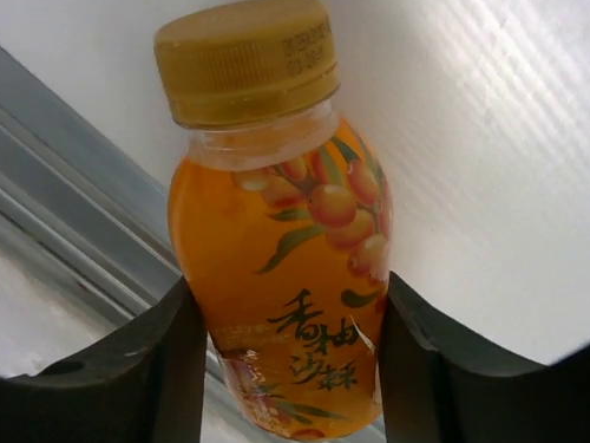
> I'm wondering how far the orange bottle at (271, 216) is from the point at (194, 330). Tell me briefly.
About 3.7 centimetres apart.
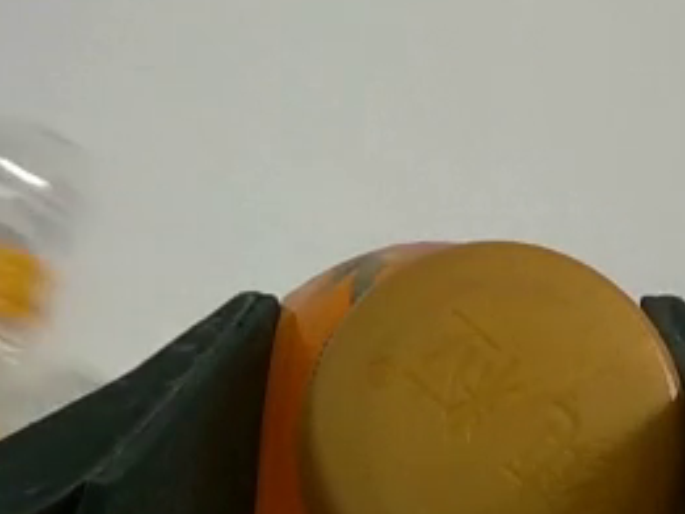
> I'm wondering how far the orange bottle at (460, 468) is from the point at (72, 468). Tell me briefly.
About 3.7 centimetres apart.
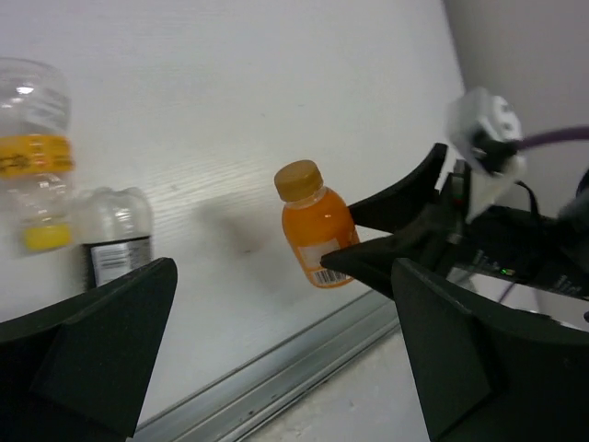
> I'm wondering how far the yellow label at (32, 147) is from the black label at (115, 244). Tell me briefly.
About 9.3 centimetres apart.
